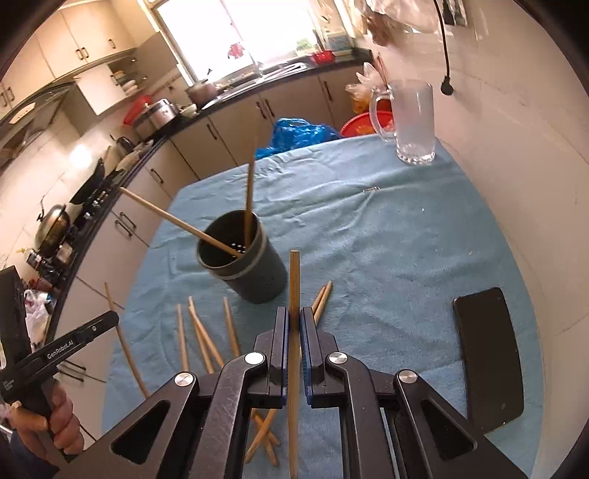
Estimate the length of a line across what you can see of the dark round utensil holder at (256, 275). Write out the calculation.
Physical size ≈ 12.1 cm
Edges: (217, 218), (263, 302)
Apparent size = √((263 - 217)² + (302 - 218)²) = 96 px
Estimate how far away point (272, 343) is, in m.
0.09
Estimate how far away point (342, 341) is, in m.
0.23
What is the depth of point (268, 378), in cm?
7.3
